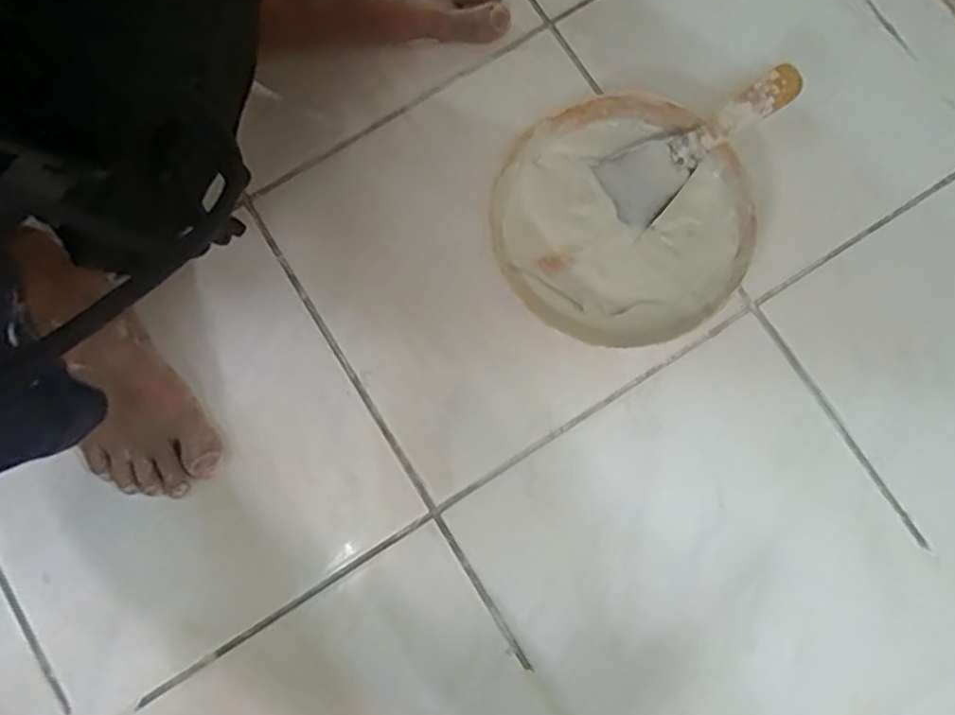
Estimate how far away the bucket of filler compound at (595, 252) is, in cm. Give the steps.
Edges: (489, 220), (757, 222)
Physical size across the line of sight ≈ 21.9 cm
Apparent size = sqrt((757 - 489)^2 + (222 - 220)^2) = 268 px
Focal length ≈ 650 px
Depth = focal length * physical size / apparent size = 650 * 21.9 / 268 = 53.1 cm
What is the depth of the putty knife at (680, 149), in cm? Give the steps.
Edges: (603, 191), (802, 82)
Physical size across the line of sight ≈ 18.1 cm
Apparent size = sqrt((802 - 603)^2 + (191 - 82)^2) = 227 px
Depth = focal length * physical size / apparent size = 650 * 18.1 / 227 = 51.8 cm
